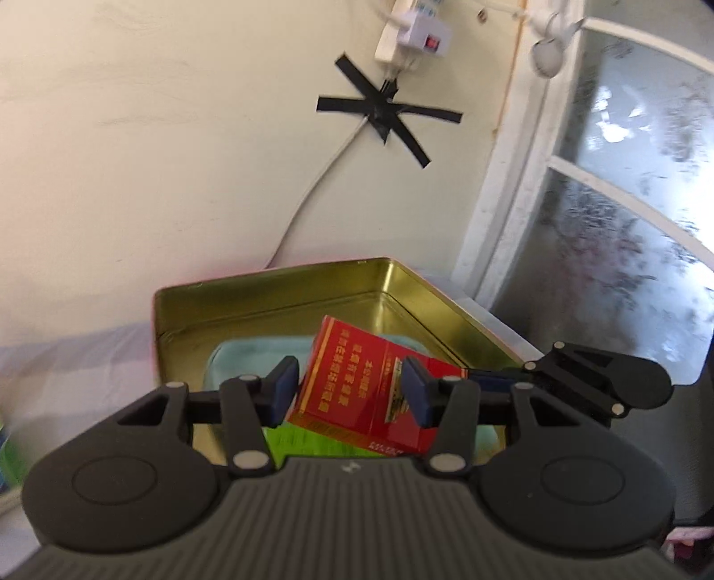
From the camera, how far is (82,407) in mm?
214

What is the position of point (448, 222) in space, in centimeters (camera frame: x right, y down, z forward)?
(16.2, -11.0, 52.1)

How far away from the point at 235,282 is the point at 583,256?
0.494 meters

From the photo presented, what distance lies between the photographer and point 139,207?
272mm

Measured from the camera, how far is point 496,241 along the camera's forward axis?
552mm

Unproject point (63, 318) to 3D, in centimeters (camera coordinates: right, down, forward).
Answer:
(-31.7, 3.2, 27.0)

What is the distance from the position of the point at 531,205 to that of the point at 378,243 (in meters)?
0.272

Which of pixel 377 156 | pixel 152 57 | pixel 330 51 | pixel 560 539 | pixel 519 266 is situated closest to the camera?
pixel 560 539

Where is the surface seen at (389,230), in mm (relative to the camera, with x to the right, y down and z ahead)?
(57, -84, 465)

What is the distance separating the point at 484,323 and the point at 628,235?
26.9 centimetres

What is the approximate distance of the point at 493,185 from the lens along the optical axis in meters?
0.499

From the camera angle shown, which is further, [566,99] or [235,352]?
[566,99]

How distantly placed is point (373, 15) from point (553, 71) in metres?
0.202

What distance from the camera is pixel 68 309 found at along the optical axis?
0.890 ft

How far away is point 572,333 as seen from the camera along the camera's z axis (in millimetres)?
460

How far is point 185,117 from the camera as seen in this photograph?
0.251m

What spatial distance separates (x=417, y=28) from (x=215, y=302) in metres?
0.347

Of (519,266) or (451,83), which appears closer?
(451,83)

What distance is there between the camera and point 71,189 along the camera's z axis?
221mm

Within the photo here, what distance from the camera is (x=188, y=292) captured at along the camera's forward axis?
31.3 centimetres

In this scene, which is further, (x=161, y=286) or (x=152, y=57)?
(x=161, y=286)

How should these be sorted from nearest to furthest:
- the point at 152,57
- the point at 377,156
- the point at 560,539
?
the point at 560,539, the point at 152,57, the point at 377,156

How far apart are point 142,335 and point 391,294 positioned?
30.5 centimetres
